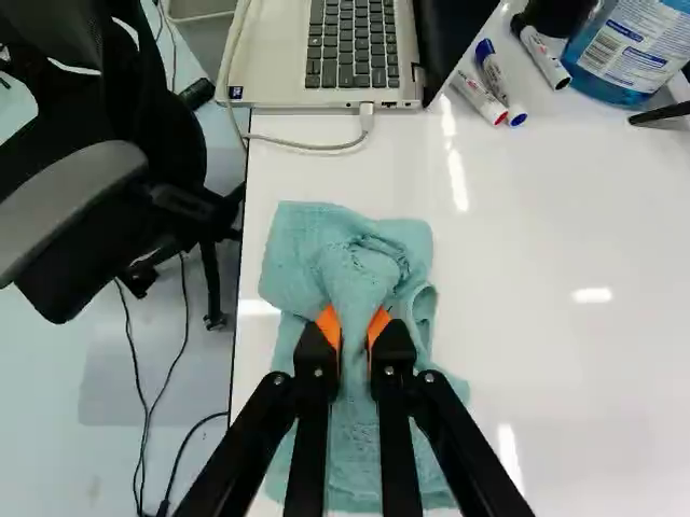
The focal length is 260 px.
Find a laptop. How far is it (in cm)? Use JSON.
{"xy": [280, 54], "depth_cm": 28.7}
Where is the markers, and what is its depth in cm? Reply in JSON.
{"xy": [546, 59], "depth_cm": 29.0}
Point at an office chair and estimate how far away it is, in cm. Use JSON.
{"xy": [66, 211], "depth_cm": 29.3}
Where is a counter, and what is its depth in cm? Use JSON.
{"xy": [583, 399], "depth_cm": 19.7}
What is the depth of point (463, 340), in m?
0.208
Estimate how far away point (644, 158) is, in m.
0.266
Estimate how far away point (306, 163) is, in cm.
25.7
